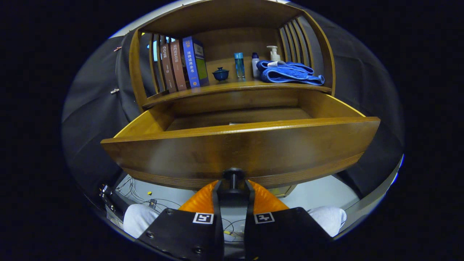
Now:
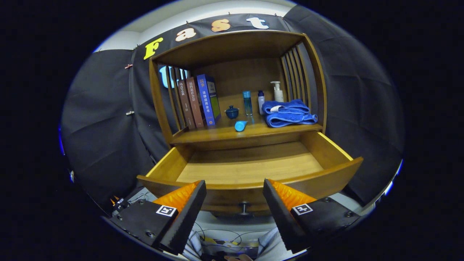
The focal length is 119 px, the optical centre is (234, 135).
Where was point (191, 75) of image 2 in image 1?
[178, 41]
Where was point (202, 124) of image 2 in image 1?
[184, 86]
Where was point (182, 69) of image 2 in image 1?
[168, 37]
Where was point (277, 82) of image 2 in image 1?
[274, 47]
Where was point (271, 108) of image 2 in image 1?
[268, 63]
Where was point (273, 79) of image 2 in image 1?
[270, 45]
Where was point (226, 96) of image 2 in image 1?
[215, 60]
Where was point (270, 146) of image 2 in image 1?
[266, 111]
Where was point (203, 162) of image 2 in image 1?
[182, 128]
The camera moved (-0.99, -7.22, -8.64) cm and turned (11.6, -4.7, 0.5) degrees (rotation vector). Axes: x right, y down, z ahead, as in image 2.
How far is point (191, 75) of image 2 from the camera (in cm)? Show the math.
Match in image 1: (178, 41)
Lens distortion: too large to triangulate
Estimated depth ≈ 59.9 cm
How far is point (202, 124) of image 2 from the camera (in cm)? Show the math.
Match in image 1: (184, 86)
Lens distortion: too large to triangulate
Estimated depth ≈ 54.1 cm
